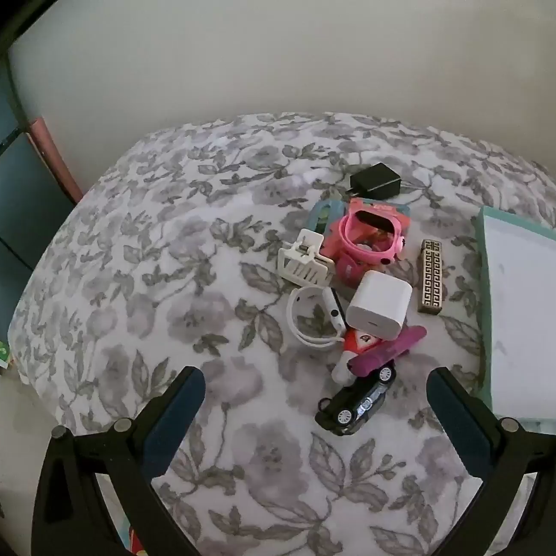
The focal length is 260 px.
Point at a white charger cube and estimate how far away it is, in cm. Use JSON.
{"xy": [378, 307], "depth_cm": 19.0}
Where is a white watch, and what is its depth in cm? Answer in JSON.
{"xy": [332, 307], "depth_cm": 21.0}
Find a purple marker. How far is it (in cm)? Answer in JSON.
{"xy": [363, 363], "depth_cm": 17.5}
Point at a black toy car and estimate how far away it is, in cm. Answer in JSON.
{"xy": [342, 414], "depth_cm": 16.7}
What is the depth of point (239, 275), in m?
0.273
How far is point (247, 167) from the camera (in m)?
0.379
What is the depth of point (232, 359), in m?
0.228
